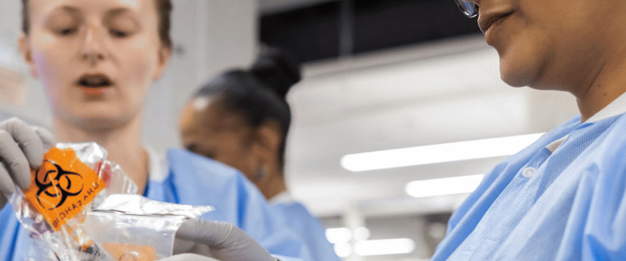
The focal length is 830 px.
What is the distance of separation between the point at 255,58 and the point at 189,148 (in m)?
1.11

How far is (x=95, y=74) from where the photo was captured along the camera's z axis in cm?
142

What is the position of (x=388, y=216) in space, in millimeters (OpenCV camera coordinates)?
(1347, 1574, 15316)

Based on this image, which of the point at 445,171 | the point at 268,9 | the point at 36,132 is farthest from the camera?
the point at 445,171

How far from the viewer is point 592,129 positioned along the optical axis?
978 millimetres

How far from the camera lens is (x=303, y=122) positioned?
8959 millimetres

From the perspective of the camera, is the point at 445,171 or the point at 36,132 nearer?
the point at 36,132

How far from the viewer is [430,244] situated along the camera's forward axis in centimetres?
1545

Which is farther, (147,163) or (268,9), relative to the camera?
(268,9)

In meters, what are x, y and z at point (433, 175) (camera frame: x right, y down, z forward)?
(1.56, 0.61, 11.24)

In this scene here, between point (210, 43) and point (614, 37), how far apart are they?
236cm

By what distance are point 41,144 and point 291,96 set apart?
7.13m

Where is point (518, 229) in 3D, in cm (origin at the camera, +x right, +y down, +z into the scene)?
(22, 11, 91)

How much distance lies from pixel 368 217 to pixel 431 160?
182 inches

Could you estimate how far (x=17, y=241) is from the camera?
4.27 feet

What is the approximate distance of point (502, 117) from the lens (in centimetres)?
896

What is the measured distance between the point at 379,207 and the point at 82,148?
11411mm

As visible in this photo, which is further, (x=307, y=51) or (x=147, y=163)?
(x=307, y=51)

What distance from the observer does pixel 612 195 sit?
801mm

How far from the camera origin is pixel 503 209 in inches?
40.4

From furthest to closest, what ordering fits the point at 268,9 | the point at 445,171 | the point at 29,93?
the point at 445,171 → the point at 268,9 → the point at 29,93

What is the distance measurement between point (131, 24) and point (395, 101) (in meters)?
6.98

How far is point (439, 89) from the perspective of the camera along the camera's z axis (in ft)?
26.4
